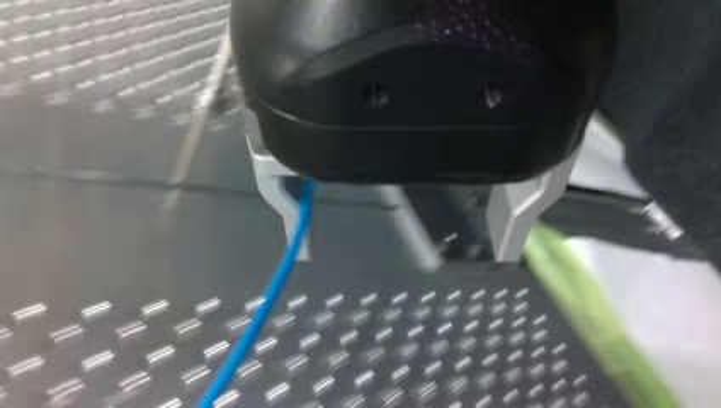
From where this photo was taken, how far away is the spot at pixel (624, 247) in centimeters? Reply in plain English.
The camera is separated from the spot at pixel (624, 247) by 47.1 cm.

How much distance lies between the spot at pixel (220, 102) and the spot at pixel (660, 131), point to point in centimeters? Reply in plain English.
In the real scene, the spot at pixel (220, 102) and the spot at pixel (660, 131) are separated by 55.8 cm, point to point.

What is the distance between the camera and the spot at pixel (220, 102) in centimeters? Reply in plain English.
Seen from the camera, the spot at pixel (220, 102) lies at a depth of 31.5 cm.

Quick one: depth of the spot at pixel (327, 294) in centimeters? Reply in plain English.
From the viewpoint of this photo, the spot at pixel (327, 294) is 24.2 cm away.

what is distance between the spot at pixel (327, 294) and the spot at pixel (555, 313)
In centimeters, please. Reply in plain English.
Measured in 3D, the distance from the spot at pixel (327, 294) to the spot at pixel (555, 313) is 16.2 cm.

